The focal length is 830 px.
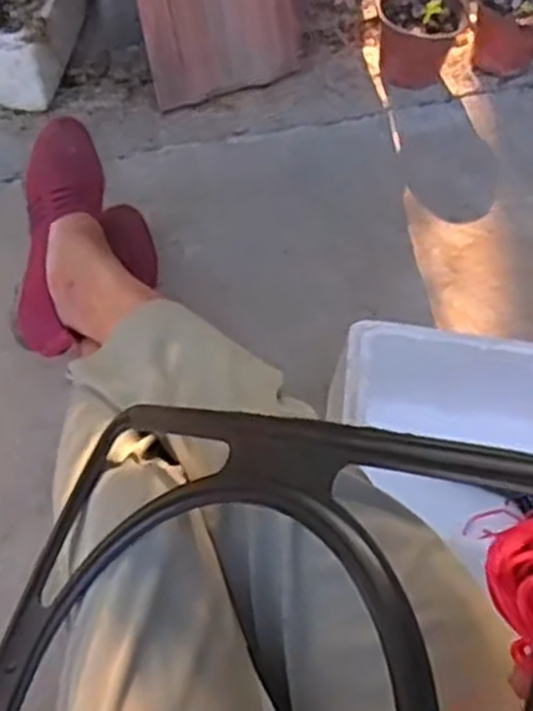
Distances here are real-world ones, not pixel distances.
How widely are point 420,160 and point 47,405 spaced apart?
0.578 metres

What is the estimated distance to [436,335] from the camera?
798mm

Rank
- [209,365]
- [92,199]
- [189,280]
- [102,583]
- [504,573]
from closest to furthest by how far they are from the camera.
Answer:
[504,573], [102,583], [209,365], [92,199], [189,280]

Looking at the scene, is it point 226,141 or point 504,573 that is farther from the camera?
point 226,141

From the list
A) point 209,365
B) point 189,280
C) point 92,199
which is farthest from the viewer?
point 189,280

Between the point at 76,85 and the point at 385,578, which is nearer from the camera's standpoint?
the point at 385,578

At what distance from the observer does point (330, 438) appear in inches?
14.91

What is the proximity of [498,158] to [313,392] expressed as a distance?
1.481ft

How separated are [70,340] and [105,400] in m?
0.213

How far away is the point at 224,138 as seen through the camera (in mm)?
1096

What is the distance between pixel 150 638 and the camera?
0.423 m

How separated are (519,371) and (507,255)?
0.851 ft

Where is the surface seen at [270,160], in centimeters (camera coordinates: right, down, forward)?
(0.6, -25.4, 107.6)

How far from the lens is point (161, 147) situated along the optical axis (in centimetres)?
110.3

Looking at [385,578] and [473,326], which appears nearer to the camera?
[385,578]

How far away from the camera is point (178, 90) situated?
1084 millimetres

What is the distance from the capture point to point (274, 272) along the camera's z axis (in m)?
0.977

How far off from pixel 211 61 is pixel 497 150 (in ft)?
1.300

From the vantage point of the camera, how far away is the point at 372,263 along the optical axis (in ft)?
3.285

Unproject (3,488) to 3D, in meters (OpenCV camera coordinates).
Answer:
(-0.259, 0.131, 0.822)

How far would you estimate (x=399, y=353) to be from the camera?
31.76 inches

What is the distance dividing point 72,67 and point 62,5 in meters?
0.084

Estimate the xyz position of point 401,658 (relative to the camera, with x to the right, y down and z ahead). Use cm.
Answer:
(4.9, 11.0, 30.5)
